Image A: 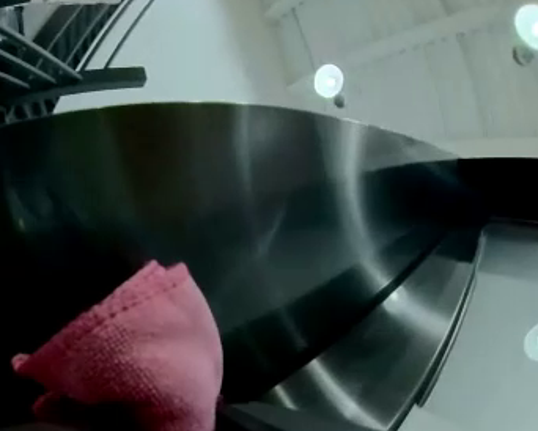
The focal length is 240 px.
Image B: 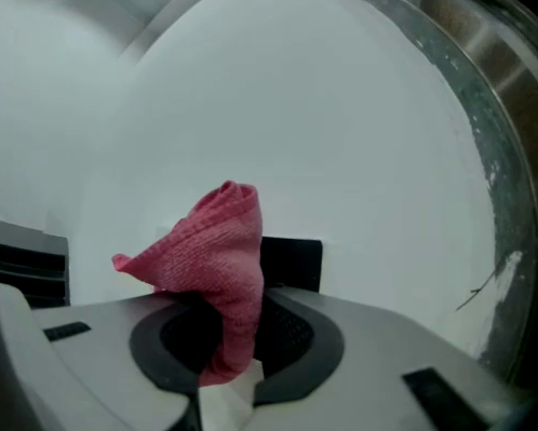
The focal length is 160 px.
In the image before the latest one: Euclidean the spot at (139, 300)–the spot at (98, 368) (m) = 0.03
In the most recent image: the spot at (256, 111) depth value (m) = 0.12
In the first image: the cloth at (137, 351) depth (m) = 0.06
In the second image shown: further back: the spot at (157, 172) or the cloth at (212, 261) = spot at (157, 172)
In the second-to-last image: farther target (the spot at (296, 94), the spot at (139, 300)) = spot at (296, 94)
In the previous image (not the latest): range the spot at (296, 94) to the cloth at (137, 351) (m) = 5.02
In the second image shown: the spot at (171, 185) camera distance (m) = 0.15
